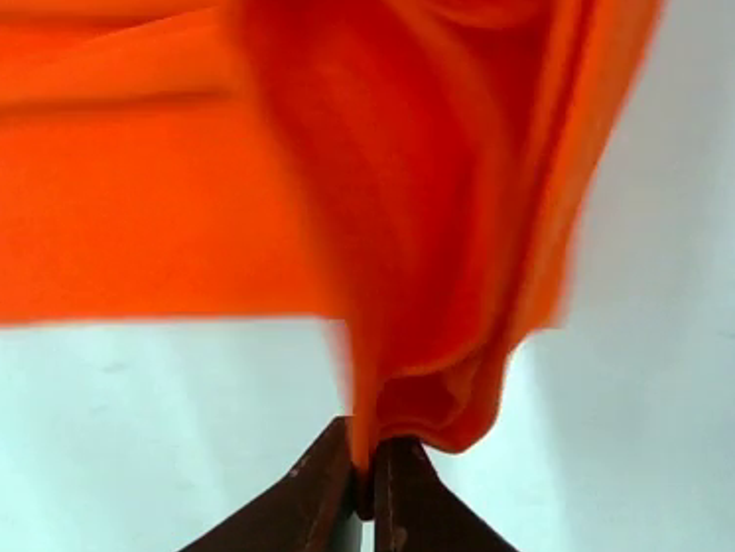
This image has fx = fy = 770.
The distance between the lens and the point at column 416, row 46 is 7.6 inches.
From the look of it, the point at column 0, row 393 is 12.0 inches from the camera.
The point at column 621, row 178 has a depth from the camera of 8.2 inches.
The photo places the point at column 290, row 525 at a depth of 3.5 inches.
